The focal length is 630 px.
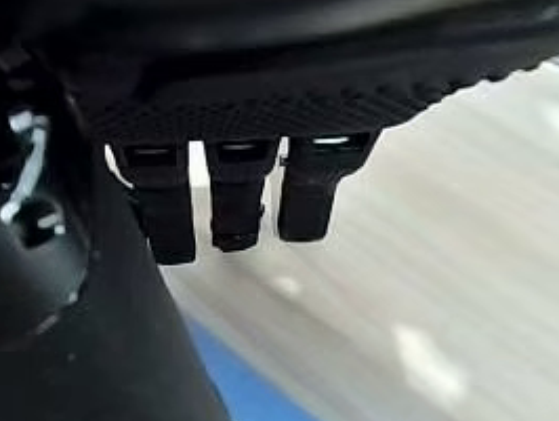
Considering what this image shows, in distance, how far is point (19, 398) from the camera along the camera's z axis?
0.059 metres

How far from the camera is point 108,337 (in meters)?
0.062

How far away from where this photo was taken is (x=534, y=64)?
0.072 m

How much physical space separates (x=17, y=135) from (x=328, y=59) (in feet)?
0.097

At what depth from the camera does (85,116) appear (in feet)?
0.220

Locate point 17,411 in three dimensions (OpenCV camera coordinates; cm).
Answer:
(-2.6, 2.0, 5.9)

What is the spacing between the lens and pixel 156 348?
2.69 inches

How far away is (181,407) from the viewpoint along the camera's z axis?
72mm

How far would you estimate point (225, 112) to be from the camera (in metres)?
0.073

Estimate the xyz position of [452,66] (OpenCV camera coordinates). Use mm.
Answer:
(17, -14, 69)

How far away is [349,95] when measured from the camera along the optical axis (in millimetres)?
71

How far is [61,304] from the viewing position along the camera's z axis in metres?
0.058

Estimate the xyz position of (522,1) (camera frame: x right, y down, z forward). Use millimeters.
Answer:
(21, -18, 64)
